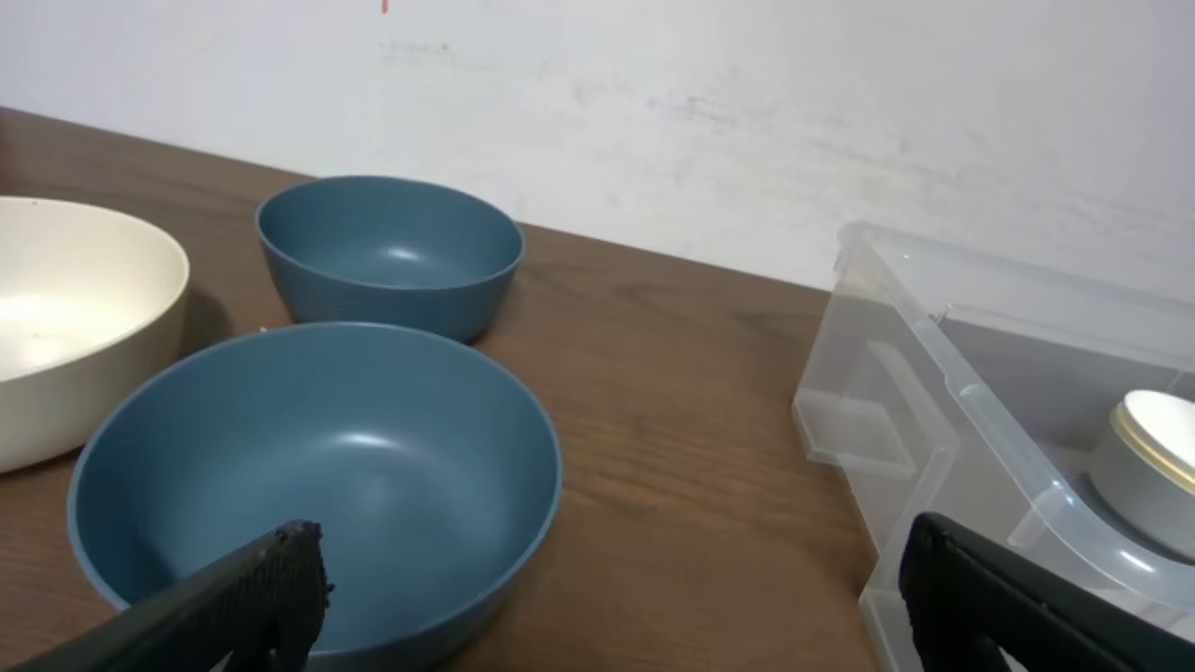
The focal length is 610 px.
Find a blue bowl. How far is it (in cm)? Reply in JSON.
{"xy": [320, 475], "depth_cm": 29.2}
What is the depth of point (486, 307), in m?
0.39
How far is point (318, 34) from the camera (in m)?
0.53
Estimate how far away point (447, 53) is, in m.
0.53
